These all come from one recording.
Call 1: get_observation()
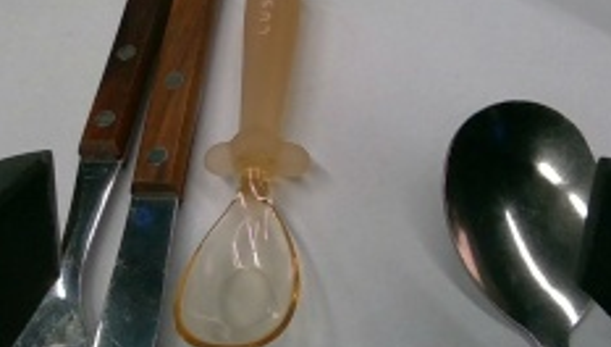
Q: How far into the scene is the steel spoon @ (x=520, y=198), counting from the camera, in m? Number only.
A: 0.127
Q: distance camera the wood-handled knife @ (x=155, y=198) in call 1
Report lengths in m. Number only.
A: 0.144
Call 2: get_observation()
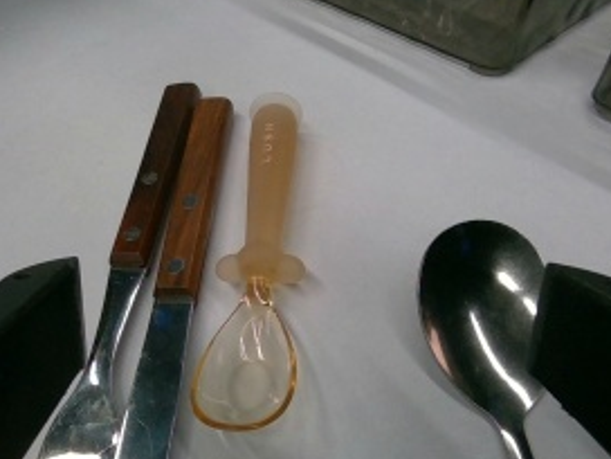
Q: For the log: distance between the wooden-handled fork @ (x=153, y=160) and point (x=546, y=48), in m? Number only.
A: 0.175
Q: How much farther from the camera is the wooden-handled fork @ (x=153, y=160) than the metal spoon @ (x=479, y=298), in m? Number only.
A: 0.052
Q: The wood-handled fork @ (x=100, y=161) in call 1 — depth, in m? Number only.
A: 0.152
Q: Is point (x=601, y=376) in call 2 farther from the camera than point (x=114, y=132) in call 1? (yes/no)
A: No
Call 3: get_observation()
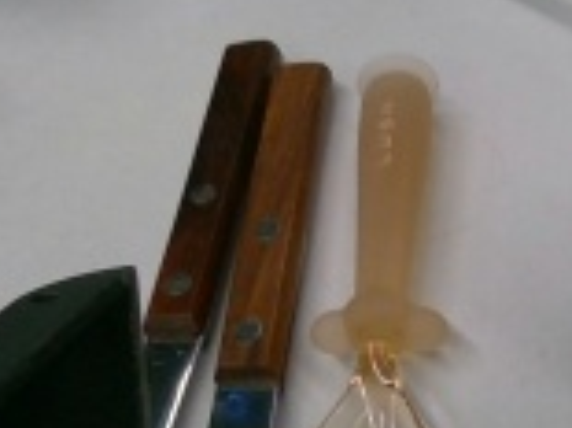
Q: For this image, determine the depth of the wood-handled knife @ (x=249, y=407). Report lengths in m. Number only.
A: 0.155
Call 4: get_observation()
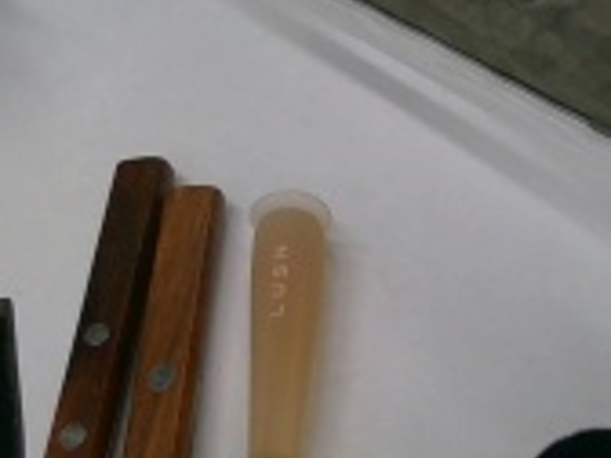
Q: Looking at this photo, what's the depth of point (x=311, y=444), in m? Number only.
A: 0.169
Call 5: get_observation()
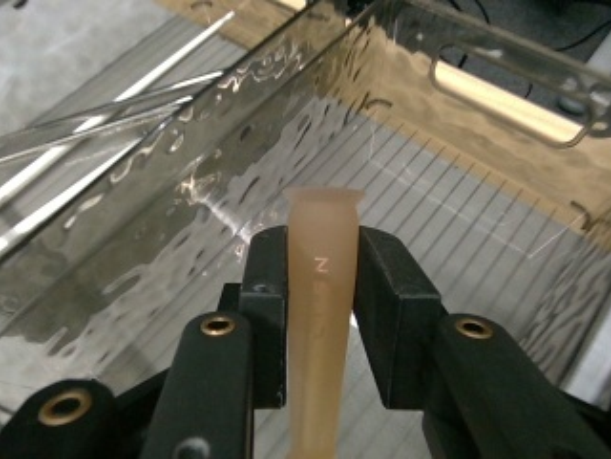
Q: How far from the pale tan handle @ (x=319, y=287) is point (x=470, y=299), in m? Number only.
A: 0.151
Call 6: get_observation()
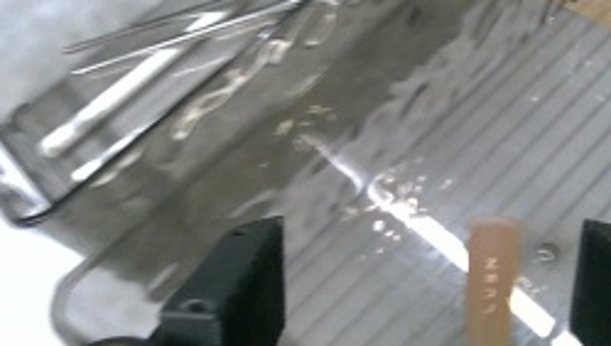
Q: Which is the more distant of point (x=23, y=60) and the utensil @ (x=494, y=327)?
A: point (x=23, y=60)
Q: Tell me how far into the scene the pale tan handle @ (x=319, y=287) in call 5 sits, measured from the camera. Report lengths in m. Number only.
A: 0.088
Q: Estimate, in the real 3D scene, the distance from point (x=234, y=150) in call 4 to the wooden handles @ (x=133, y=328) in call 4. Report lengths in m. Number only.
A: 0.070
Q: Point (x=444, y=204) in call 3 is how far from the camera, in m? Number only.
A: 0.184
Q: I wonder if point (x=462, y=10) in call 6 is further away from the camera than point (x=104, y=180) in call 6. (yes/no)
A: Yes
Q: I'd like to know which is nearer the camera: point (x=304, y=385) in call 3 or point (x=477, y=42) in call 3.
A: point (x=304, y=385) in call 3
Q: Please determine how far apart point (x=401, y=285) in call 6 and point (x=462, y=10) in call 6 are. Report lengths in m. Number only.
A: 0.107
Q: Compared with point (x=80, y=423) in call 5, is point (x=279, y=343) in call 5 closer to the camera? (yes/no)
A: No
